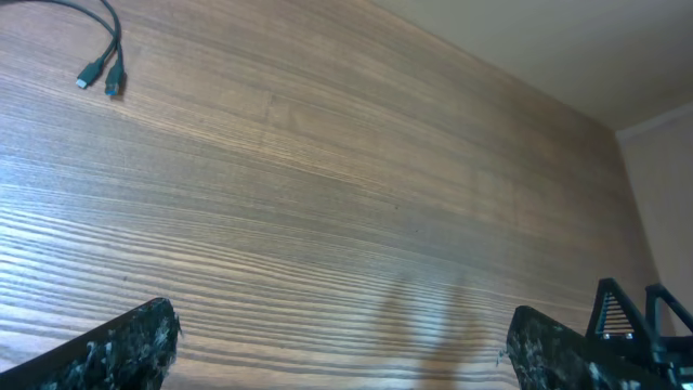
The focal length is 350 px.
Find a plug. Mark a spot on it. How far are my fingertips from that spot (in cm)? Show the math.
Where the fingertips would meet: pixel (343, 320), depth ≈ 9.5 cm
Plug: pixel (90, 74), depth ≈ 37.4 cm
Forward = object depth − fingertip depth = 37.4 − 9.5 = 27.9 cm
Right of the fingertips ≈ -27.6 cm
Down from the fingertips ≈ -16.5 cm
Distance = √(forward² + right² + down²) = √(27.9² + (-27.6)² + (-16.5)²) = 42.6 cm
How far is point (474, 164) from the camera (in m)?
0.634
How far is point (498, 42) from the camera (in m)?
0.720
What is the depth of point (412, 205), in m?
0.533
